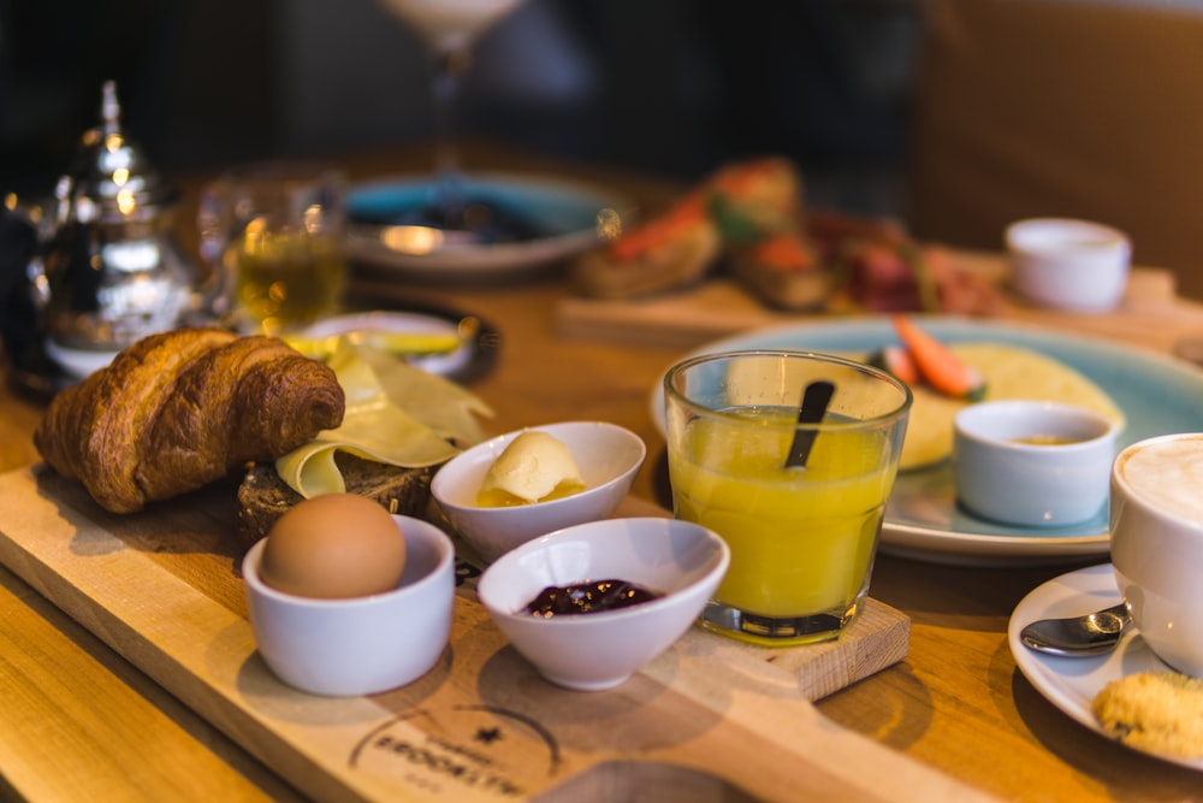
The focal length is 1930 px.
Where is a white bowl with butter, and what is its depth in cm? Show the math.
Location: (544, 470)
Edges: (445, 513), (645, 450)
Apparent size = sqrt((645 - 445)^2 + (513 - 450)^2) = 210 px
True size ≈ 8.2 cm
Depth = focal length * true size / apparent size = 1930 * 8.2 / 210 = 75.4 cm
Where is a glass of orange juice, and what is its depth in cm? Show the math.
Location: (777, 497)
Edges: (768, 350), (804, 642)
Apparent size = sqrt((804 - 768)^2 + (642 - 350)^2) = 294 px
True size ≈ 10.9 cm
Depth = focal length * true size / apparent size = 1930 * 10.9 / 294 = 71.6 cm
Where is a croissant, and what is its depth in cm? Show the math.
Location: (185, 414)
Edges: (39, 450), (335, 378)
Apparent size = sqrt((335 - 39)^2 + (450 - 378)^2) = 305 px
True size ≈ 12.4 cm
Depth = focal length * true size / apparent size = 1930 * 12.4 / 305 = 78.5 cm
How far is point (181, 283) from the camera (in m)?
0.978
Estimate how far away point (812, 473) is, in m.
0.703
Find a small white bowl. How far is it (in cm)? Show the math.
Location: (604, 631)
Edges: (498, 626), (729, 559)
Apparent size = sqrt((729 - 498)^2 + (626 - 559)^2) = 241 px
True size ≈ 8.6 cm
Depth = focal length * true size / apparent size = 1930 * 8.6 / 241 = 68.9 cm
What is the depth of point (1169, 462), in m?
0.714
